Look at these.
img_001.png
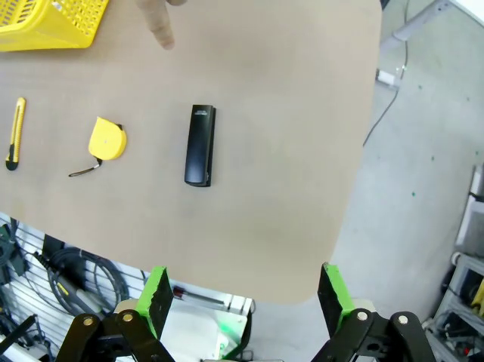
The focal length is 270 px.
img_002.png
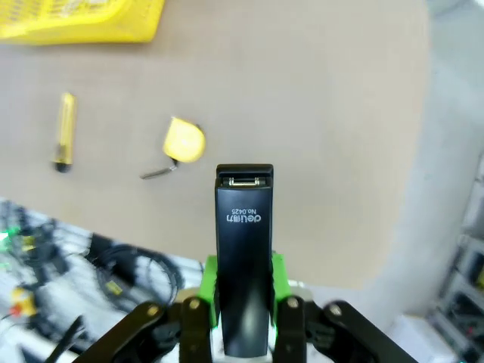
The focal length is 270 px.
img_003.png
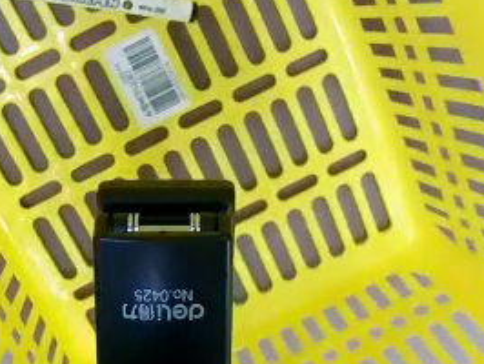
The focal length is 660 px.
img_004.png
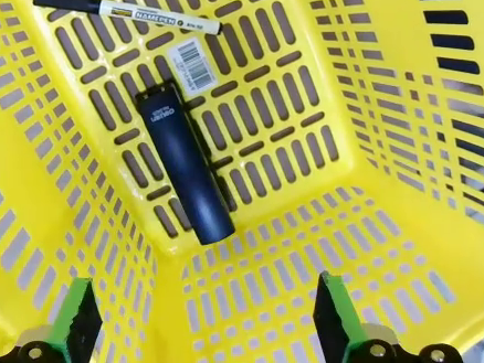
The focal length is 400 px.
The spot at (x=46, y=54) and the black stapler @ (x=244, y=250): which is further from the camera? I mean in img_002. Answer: The spot at (x=46, y=54)
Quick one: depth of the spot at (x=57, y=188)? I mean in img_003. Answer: 29.6 cm
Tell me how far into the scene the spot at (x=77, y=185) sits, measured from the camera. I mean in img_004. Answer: 24.0 cm
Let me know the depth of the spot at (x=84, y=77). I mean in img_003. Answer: 28.5 cm
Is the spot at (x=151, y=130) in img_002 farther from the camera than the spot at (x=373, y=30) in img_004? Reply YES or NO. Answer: YES
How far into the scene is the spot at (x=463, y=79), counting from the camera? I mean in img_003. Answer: 24.0 cm
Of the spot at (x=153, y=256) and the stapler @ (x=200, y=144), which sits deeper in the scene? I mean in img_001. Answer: The spot at (x=153, y=256)
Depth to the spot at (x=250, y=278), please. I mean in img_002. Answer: 12.3 cm
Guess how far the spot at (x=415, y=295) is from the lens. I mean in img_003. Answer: 31.0 cm
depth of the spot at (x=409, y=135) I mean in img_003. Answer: 30.3 cm
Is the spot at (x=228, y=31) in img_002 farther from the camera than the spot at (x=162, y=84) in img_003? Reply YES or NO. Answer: YES
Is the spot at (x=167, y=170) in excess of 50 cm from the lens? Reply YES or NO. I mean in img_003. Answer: NO
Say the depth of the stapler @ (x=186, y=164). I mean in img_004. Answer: 26.8 cm
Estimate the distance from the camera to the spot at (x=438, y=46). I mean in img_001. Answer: 121.6 cm
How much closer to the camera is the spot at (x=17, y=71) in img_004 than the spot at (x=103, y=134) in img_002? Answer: 21.0 cm
